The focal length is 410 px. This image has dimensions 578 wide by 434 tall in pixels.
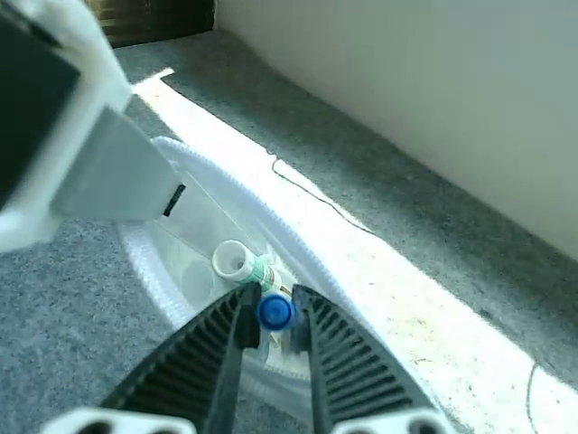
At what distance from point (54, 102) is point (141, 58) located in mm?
562

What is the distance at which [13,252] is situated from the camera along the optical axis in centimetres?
32.2

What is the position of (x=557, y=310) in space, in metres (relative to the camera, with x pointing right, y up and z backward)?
(0.231, -0.083, -0.365)

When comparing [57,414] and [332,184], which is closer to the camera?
[57,414]

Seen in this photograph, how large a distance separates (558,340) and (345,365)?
331 mm

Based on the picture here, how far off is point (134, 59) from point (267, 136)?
243mm

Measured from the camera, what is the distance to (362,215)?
0.41 metres

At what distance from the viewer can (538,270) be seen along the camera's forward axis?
0.40m

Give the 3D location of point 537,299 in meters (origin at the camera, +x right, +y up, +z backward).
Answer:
(0.216, -0.074, -0.370)

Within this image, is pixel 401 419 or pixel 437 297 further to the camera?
pixel 437 297

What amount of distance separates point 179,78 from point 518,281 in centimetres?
47.5

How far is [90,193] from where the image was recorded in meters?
0.10

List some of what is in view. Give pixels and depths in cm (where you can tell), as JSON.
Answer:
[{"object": "blue-capped pen", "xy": [275, 312], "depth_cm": 11.4}, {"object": "pale wall", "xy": [433, 81], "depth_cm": 44.6}, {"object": "pouch", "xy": [194, 262]}]

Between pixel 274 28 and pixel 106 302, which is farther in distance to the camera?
pixel 274 28

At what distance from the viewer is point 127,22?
2.032 feet

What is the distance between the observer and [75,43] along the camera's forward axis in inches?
3.10

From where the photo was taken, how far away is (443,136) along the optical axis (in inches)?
18.33

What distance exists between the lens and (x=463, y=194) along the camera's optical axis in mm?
464
